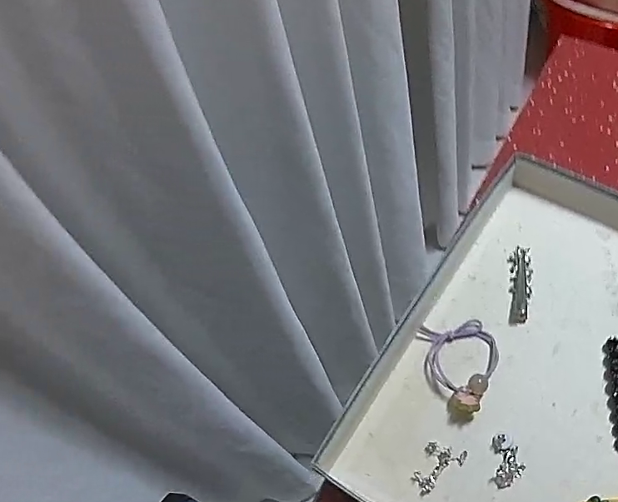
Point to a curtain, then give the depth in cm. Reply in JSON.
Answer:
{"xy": [77, 156], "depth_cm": 30.5}

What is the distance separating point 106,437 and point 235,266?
0.705 ft

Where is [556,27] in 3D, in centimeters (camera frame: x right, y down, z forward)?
(58.2, -60.1, 111.3)

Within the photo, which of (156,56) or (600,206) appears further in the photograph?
(600,206)

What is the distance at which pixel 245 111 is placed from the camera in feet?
1.286

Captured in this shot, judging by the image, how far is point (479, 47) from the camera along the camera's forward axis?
80.8cm

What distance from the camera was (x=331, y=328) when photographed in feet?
2.111

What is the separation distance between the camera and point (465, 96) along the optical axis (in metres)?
0.810

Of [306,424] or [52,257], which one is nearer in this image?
[52,257]

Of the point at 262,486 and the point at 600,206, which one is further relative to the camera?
the point at 262,486

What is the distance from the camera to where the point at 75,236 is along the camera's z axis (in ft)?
1.116

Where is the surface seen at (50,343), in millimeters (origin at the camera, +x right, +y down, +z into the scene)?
(-193, 57, 341)

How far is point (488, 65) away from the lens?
2.881 feet

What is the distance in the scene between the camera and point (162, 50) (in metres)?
0.285

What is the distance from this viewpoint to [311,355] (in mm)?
584

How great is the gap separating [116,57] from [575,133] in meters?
0.396

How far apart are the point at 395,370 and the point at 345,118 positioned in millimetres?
270

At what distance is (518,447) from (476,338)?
8.2 cm
